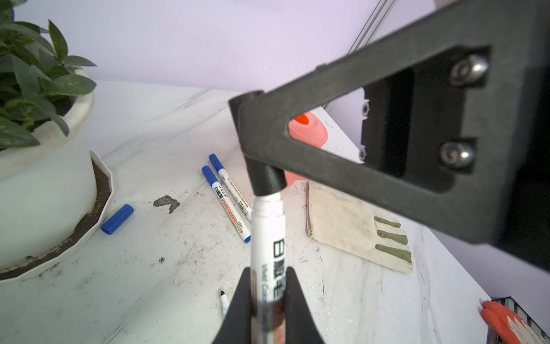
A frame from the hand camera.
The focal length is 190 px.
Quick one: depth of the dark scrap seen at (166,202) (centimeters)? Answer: 27.4 centimeters.
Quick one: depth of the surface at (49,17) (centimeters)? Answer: 28.0 centimeters.
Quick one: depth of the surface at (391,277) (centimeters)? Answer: 36.0 centimeters.
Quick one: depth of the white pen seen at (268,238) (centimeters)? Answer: 7.2 centimeters.
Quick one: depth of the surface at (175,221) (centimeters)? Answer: 26.4 centimeters.
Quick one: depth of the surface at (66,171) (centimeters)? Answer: 15.9 centimeters.
